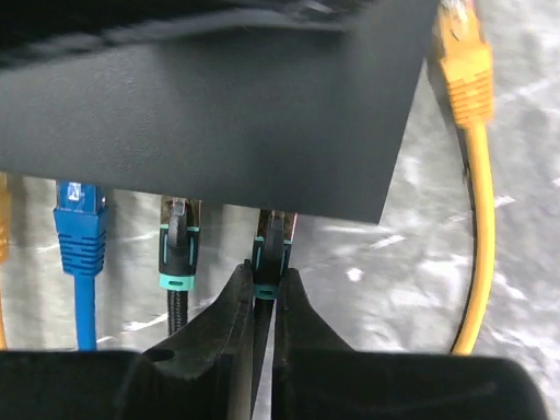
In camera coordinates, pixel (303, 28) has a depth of 9.9 centimetres.
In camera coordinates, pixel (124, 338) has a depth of 16.4 centimetres.
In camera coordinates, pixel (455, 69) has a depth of 12.0 centimetres.
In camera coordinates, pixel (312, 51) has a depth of 10.0 centimetres.
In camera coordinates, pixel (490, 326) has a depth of 17.1 centimetres.
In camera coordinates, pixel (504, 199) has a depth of 15.0 centimetres.
